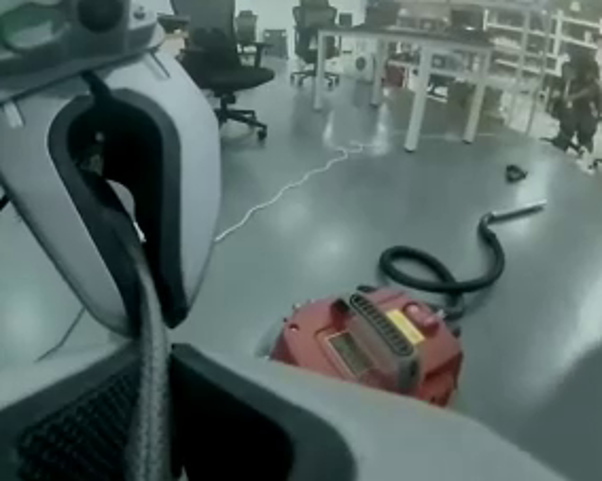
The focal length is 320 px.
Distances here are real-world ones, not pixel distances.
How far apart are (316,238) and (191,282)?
1.084 m

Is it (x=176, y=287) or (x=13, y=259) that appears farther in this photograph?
(x=13, y=259)

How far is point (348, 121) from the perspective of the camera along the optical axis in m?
2.380

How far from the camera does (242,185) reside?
4.678 ft

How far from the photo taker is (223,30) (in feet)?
5.748

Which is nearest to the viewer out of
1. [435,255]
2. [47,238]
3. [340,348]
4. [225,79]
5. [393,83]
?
[47,238]

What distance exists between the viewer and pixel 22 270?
2.637 feet

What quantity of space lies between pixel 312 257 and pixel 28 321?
902 mm

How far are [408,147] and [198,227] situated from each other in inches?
81.29

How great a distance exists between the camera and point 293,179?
1525 mm

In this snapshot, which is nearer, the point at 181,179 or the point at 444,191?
the point at 181,179

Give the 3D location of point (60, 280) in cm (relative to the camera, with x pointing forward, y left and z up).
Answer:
(81.7, 72.8, -16.1)

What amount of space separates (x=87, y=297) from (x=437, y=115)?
10.569 ft

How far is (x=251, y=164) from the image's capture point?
5.300ft

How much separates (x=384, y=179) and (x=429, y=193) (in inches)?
8.61

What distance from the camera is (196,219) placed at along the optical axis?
4.61 inches

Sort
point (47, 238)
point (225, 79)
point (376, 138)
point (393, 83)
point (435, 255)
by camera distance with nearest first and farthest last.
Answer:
point (47, 238) < point (435, 255) < point (225, 79) < point (376, 138) < point (393, 83)

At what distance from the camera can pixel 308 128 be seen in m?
2.161

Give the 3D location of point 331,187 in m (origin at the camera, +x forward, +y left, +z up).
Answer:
(1.511, -0.143, 0.235)

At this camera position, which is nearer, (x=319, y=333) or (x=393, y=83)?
(x=319, y=333)

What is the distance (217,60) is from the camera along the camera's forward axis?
1.772m

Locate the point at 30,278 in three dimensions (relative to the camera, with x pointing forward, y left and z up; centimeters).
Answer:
(78.9, 84.0, -16.7)

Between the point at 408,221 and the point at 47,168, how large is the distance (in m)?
1.382
